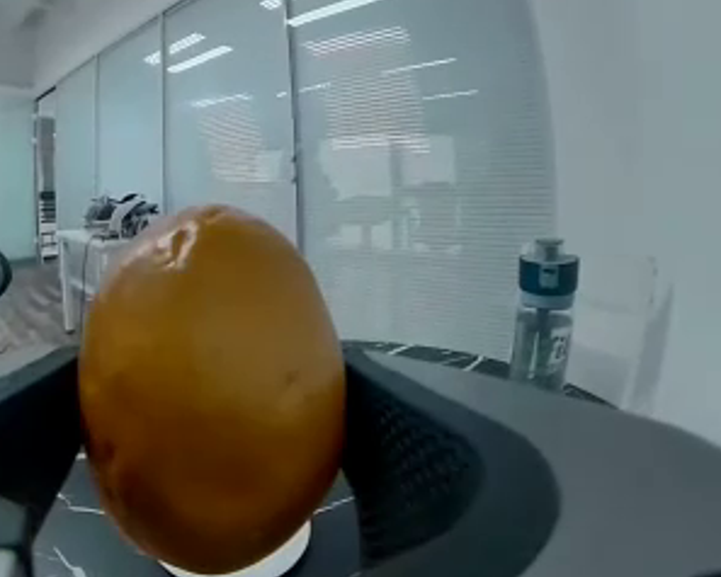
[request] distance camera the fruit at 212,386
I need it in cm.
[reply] Around 5 centimeters.
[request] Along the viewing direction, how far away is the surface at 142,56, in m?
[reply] 1.94 meters, roughly.
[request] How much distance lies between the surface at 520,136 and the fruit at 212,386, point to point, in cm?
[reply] approx 149 centimeters
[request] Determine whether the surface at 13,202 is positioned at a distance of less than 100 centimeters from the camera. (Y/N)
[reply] N
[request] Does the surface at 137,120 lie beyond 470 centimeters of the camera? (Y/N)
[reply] N
